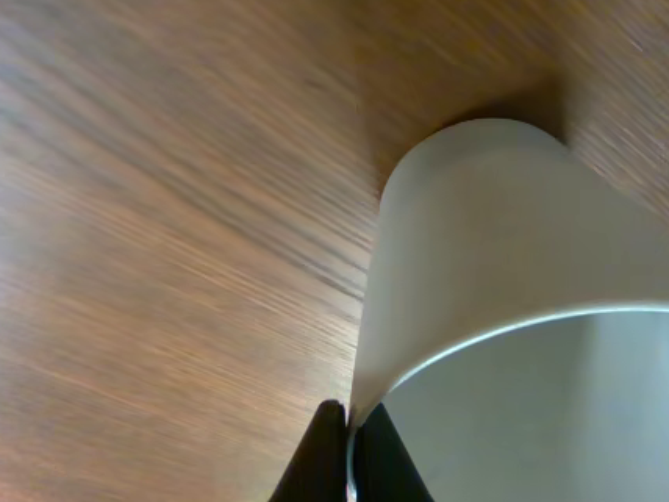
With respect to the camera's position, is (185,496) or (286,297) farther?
(185,496)

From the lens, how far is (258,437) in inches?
9.25

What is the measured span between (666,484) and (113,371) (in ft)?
0.63

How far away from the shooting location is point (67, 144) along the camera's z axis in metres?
0.15

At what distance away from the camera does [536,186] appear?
10.1cm

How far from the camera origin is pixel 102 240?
168 millimetres

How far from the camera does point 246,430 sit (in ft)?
0.76

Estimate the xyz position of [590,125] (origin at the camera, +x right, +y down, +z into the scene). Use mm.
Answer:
(71, -35, 136)

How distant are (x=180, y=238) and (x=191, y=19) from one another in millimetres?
68

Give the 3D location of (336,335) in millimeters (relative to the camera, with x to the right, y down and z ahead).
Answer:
(1, 32, 191)

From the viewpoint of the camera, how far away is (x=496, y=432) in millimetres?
134

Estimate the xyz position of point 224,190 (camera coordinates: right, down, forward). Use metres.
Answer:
(-0.033, -0.018, 0.154)

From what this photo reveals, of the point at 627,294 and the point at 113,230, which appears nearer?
the point at 627,294

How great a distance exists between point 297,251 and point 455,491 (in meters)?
0.09

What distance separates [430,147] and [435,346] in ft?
0.24

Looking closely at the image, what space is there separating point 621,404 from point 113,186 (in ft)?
0.51

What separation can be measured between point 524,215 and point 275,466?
0.20 m

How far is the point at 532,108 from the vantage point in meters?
0.13

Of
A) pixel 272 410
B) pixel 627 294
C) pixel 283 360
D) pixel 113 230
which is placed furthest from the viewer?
pixel 272 410

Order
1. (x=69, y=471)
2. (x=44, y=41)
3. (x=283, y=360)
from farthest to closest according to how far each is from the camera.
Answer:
(x=69, y=471)
(x=283, y=360)
(x=44, y=41)

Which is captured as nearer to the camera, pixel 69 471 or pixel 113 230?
pixel 113 230

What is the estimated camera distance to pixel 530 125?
0.14 meters

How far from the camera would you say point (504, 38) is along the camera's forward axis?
0.12m
